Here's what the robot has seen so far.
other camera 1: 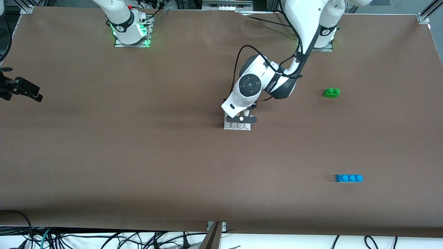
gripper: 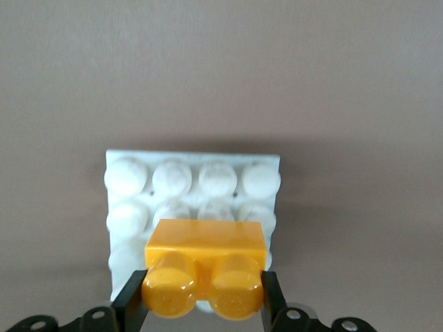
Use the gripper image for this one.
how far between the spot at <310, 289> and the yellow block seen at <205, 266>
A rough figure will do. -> Roughly 0.16 m.
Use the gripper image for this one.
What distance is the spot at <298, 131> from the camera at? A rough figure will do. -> Roughly 0.23 m.
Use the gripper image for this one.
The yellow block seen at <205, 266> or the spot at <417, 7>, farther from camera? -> The spot at <417, 7>.
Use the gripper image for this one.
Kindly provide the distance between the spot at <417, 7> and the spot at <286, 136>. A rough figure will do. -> Roughly 0.13 m.
